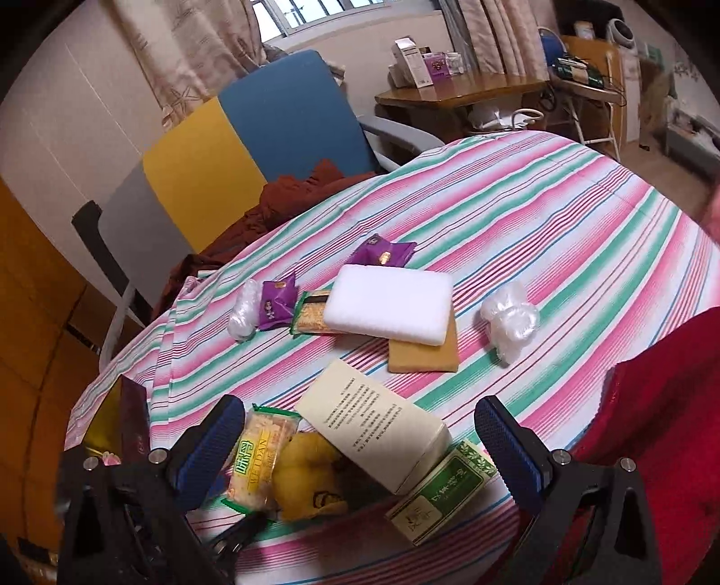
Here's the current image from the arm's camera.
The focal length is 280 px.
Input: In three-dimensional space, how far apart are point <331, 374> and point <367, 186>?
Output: Roughly 338mm.
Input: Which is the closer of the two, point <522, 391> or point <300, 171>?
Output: Point <522, 391>.
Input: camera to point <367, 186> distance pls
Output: It's 416mm away.
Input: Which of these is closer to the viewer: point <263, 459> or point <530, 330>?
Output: Pretty sure it's point <530, 330>.
